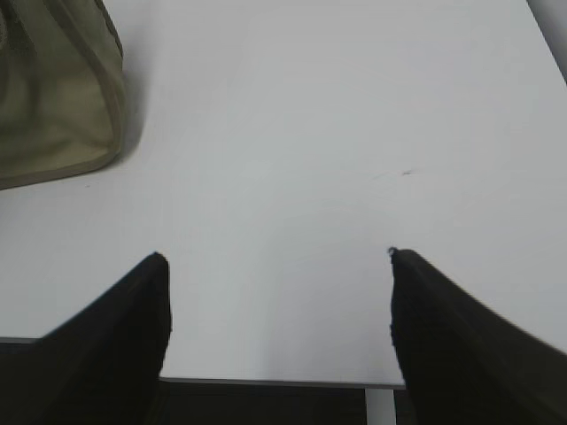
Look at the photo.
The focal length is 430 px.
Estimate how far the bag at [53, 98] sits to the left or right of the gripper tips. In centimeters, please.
About 18.8 centimeters left, I think.
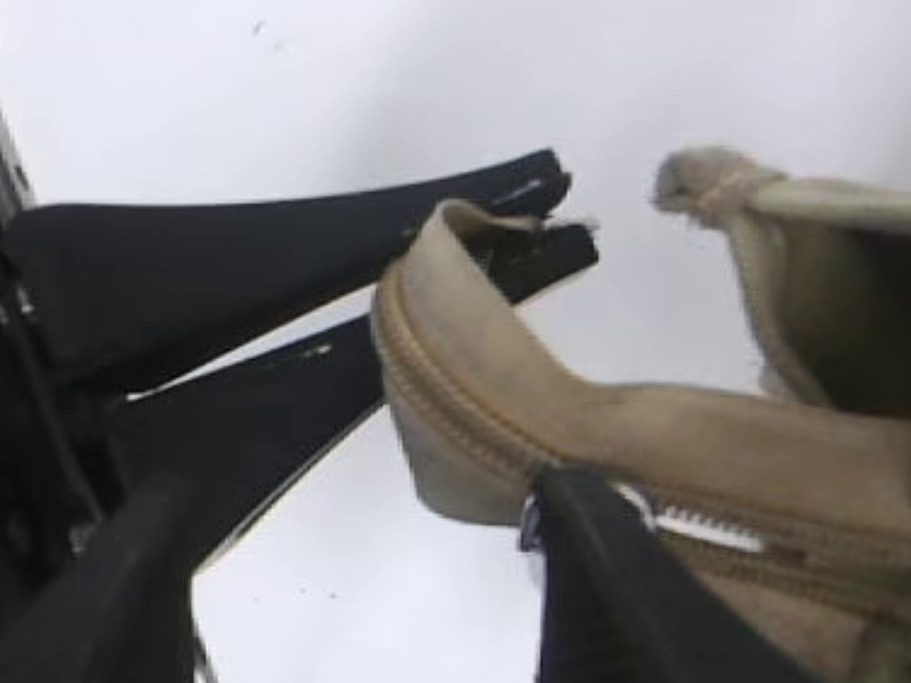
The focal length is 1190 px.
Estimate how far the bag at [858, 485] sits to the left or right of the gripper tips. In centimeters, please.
About 5.2 centimeters right, I think.
